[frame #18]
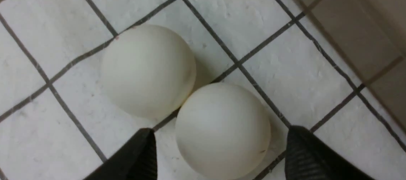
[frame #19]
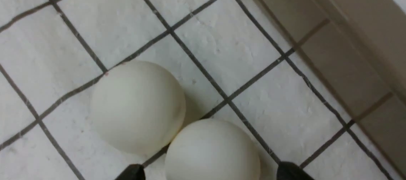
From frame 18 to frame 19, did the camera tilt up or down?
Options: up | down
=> up
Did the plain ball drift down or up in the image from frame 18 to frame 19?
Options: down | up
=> down
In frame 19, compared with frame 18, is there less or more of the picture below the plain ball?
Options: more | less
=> less
